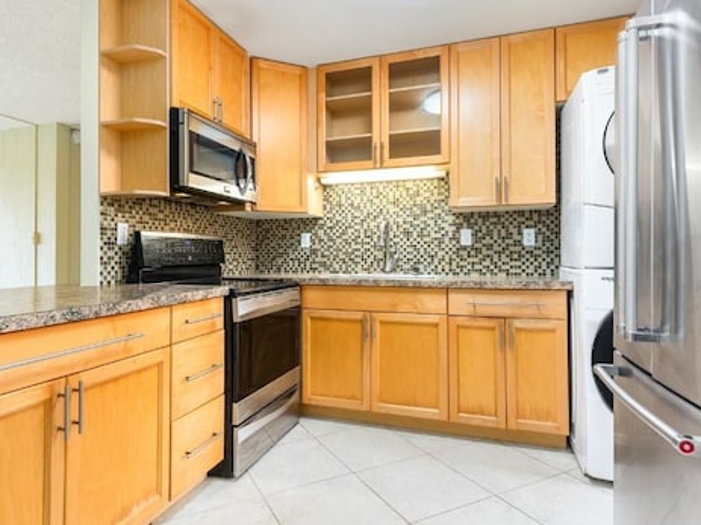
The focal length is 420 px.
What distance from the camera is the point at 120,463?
51.4 inches

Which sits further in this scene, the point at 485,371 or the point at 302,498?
the point at 485,371

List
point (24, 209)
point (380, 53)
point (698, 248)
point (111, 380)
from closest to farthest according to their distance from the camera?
point (698, 248), point (111, 380), point (380, 53), point (24, 209)

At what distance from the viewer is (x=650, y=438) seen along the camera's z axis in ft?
3.64

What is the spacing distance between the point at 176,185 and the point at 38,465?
4.12 feet

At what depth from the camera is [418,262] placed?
2977 mm

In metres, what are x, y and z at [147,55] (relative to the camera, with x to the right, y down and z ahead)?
(-0.97, -0.99, 1.90)

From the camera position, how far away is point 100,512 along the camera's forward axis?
1.23m

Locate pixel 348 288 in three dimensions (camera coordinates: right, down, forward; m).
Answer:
(-0.02, 0.15, 2.53)

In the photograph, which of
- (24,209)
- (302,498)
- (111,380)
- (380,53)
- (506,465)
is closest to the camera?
(111,380)

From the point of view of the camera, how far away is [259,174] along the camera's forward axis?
9.10 ft

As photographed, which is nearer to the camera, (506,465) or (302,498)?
(302,498)

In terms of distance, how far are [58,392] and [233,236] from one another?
204 centimetres

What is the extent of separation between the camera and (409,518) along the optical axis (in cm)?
166

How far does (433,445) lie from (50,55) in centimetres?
348

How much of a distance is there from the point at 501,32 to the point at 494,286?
151 cm

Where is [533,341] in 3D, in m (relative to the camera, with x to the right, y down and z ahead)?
(0.95, 0.41, 2.28)

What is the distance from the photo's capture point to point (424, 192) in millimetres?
2981

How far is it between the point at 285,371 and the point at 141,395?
1.08 metres

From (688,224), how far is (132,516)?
1723 mm

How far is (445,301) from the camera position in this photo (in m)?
2.38

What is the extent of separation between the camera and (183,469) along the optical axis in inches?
63.0

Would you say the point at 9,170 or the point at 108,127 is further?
the point at 9,170
